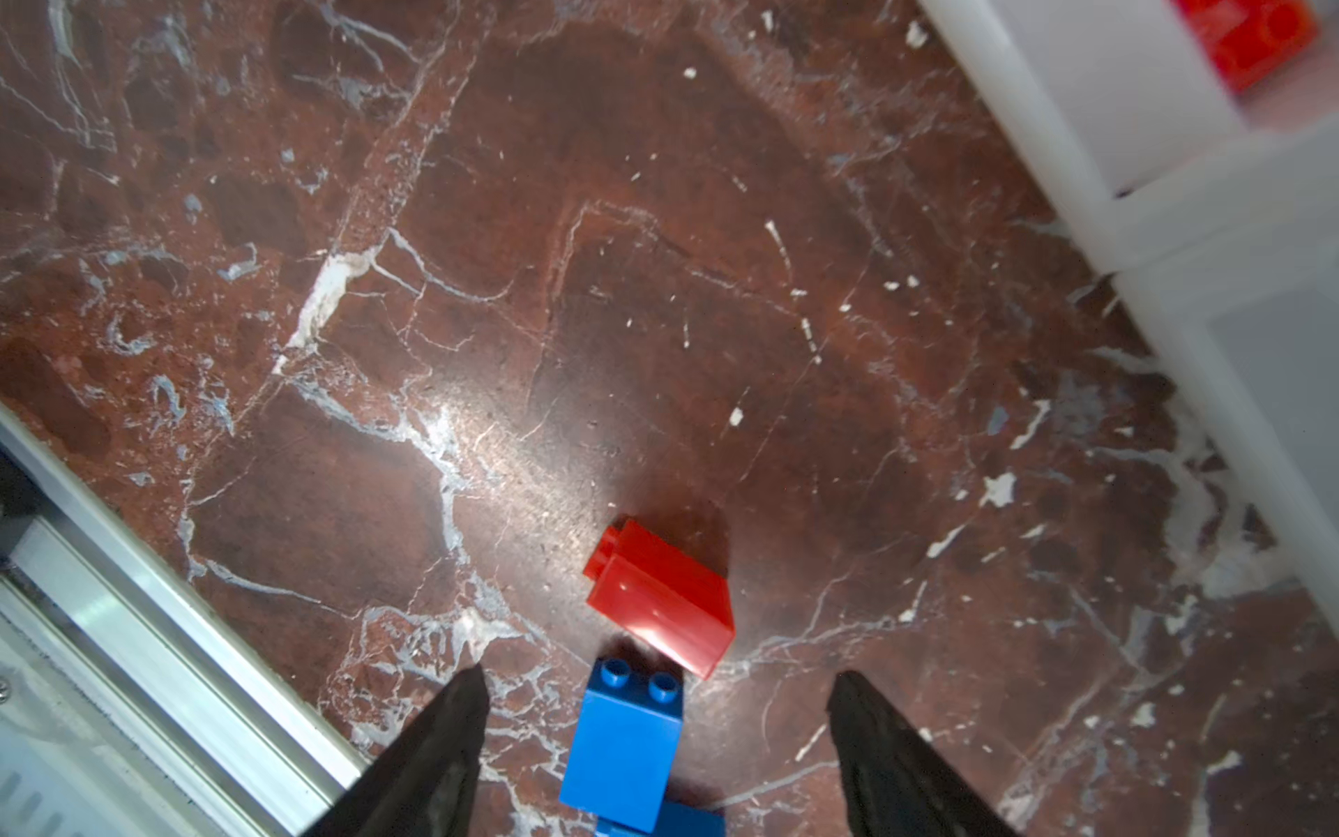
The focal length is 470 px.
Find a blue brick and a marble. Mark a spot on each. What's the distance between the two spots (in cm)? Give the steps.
Blue brick: at (630, 725), depth ≈ 14.5 cm
Marble: at (448, 283), depth ≈ 15.3 cm
Gap in the image plane ≈ 14.2 cm
Depth gap = 15.3 − 14.5 = 0.8 cm
Straight-line distance = √(gap in the image plane² + depth gap²) = √(14.2² + 0.8²) = 14.2 cm
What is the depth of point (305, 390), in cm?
16.1
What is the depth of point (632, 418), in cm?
15.2
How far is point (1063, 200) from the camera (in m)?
0.110
